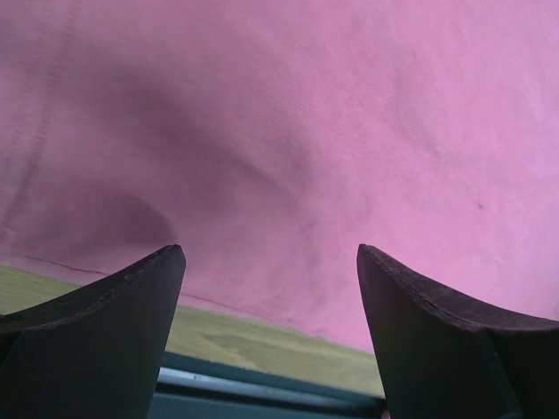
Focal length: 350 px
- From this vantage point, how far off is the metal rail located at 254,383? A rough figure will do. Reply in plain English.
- I'd say 23cm.
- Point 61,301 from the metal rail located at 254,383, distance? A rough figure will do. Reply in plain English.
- ~17cm
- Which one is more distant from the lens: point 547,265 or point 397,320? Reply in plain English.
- Point 547,265 is more distant.
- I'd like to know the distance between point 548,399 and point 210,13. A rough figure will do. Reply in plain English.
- 13cm
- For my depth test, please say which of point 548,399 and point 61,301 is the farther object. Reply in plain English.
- Point 61,301 is more distant.
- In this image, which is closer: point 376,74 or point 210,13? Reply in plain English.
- Point 210,13 is in front.
